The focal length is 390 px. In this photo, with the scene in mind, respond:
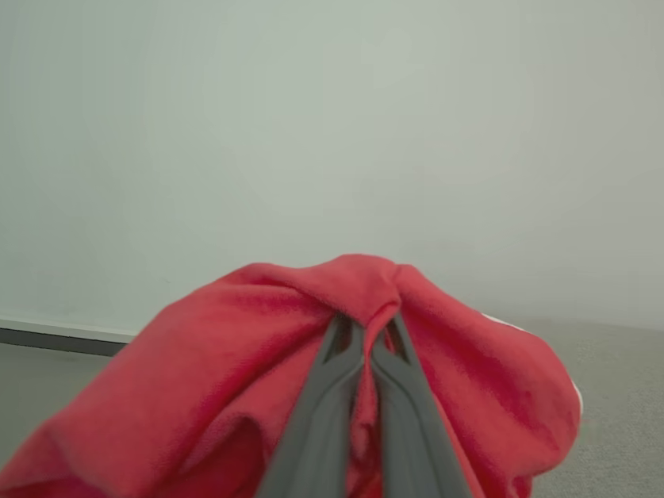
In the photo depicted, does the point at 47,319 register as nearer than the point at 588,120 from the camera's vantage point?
No

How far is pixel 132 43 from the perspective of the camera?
2.111 ft

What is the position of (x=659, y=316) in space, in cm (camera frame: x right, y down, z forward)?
(70.8, 14.2, 74.7)

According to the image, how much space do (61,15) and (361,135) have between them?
489 millimetres

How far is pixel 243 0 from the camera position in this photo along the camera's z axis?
61.5 centimetres

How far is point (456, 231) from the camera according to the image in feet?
2.350

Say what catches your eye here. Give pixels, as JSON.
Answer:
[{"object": "red cloth", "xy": [208, 406]}]

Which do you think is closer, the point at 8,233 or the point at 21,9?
the point at 21,9

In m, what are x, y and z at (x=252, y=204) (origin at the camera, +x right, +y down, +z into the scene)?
(-0.141, -0.078, 0.721)

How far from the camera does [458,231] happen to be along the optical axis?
71.6cm

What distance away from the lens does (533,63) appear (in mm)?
612

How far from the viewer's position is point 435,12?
1.971ft

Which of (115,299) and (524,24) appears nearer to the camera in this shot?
(524,24)

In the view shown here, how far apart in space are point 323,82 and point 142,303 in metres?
0.547

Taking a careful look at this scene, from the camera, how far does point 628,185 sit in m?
0.661

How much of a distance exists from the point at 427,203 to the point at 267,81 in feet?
1.099

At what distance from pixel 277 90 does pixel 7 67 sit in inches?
16.85

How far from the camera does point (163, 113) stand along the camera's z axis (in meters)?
0.676
